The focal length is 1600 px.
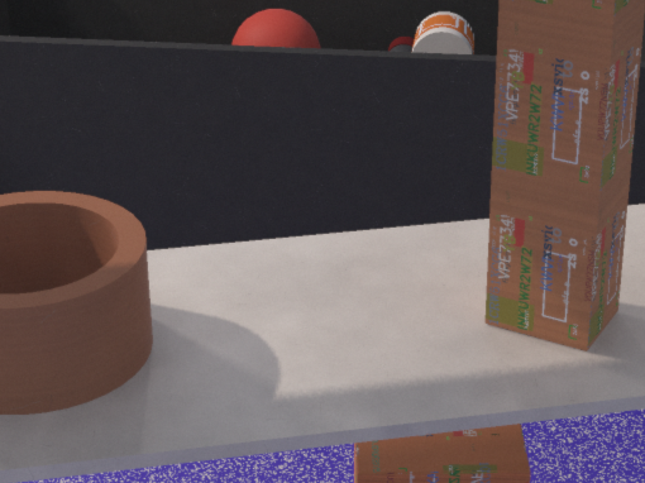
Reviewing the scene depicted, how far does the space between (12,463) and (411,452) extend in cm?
19.5

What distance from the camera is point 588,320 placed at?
651 mm

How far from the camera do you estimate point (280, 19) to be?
4.453 feet

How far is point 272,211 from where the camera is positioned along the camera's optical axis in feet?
3.624

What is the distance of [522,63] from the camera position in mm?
615

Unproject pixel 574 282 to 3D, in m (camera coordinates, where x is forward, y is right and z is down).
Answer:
(0.647, 0.102, 0.017)

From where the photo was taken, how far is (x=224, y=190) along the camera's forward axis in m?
1.101

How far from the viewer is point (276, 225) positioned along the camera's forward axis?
3.640ft

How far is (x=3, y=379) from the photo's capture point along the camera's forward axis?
2.023 feet

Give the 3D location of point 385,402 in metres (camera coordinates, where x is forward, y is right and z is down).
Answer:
(0.629, 0.025, 0.063)

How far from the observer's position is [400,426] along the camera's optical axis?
0.616 m

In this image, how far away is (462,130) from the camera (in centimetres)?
105.7

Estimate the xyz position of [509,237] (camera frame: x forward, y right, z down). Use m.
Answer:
(0.653, 0.076, -0.002)
